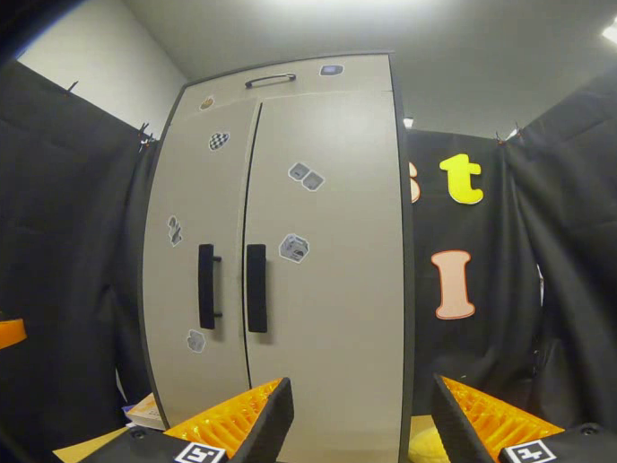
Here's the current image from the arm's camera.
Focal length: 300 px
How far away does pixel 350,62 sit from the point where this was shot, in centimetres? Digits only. 55.4
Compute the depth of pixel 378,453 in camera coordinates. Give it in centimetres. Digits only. 34.3
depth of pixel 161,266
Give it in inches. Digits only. 20.4
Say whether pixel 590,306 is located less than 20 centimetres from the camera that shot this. no
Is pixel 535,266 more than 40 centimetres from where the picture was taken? yes
